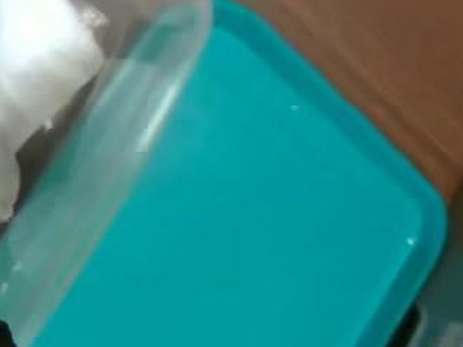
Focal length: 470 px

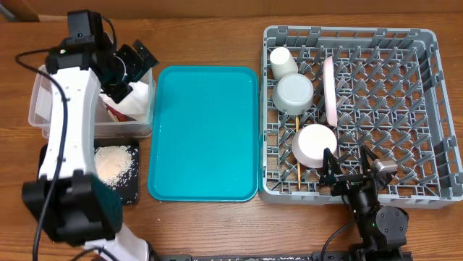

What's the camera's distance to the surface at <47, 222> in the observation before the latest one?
25.2 centimeters.
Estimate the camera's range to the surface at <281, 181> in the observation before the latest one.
32.8 centimeters.
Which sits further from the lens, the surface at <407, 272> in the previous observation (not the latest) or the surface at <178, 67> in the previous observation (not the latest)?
The surface at <407, 272> in the previous observation (not the latest).
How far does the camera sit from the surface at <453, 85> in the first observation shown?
39.1 centimeters.
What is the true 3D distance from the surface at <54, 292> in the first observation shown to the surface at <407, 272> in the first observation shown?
31.4 centimeters.
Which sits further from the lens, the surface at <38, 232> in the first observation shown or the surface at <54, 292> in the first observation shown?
The surface at <38, 232> in the first observation shown.
